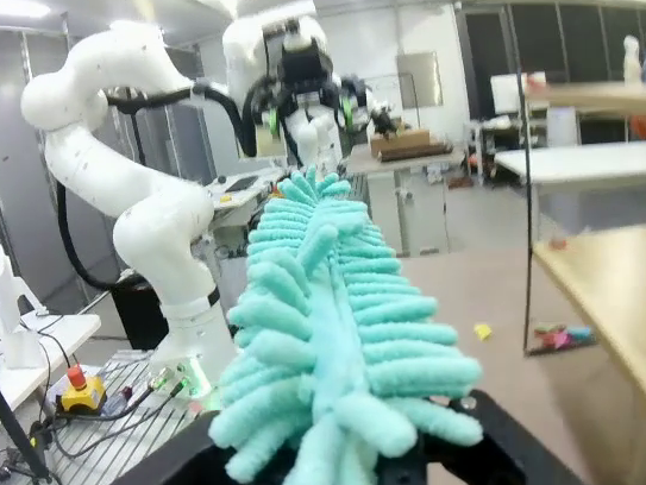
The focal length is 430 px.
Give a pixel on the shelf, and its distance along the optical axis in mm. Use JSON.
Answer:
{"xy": [625, 254], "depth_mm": 398}

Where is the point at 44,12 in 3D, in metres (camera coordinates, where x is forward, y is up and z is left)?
(2.794, 2.019, 2.429)

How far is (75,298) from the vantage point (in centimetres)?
357.9

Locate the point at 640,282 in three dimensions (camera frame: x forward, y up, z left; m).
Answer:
(0.339, -0.039, -0.313)

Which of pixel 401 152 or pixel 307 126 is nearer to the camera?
pixel 307 126

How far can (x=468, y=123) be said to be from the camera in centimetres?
611.2

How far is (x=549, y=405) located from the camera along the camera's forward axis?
432 mm

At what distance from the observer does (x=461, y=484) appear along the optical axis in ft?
1.19

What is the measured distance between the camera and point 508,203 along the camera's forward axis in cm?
411.8

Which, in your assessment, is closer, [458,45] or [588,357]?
[588,357]

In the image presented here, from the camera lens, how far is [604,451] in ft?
1.12

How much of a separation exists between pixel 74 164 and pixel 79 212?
3726 mm

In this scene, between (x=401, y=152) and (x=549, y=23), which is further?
(x=549, y=23)

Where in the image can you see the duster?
[323, 300]

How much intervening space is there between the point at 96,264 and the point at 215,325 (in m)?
3.87

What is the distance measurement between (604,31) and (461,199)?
174.09 inches

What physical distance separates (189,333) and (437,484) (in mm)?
543

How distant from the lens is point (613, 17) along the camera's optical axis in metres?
5.20

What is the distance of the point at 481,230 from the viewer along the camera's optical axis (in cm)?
355.1
